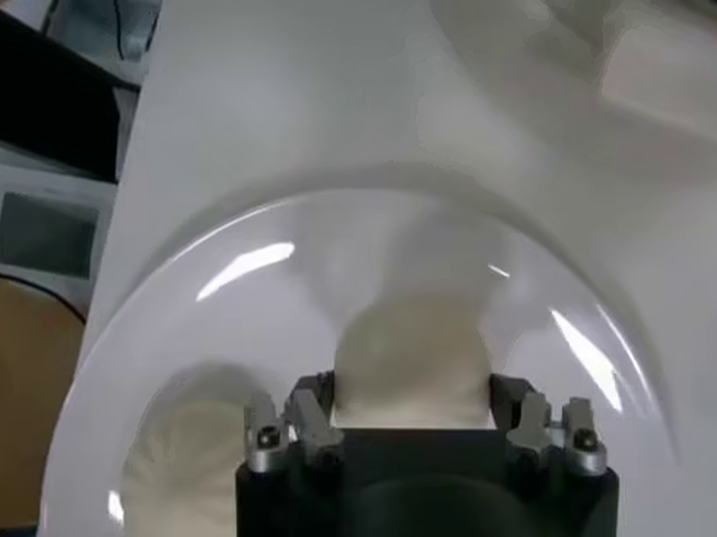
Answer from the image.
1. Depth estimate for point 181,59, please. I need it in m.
0.299 m
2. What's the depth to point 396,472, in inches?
5.7 in
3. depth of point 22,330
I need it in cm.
108.7 cm
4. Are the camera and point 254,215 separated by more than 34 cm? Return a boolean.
false
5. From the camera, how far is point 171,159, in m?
0.293 m
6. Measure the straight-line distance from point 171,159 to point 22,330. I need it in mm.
1029 mm
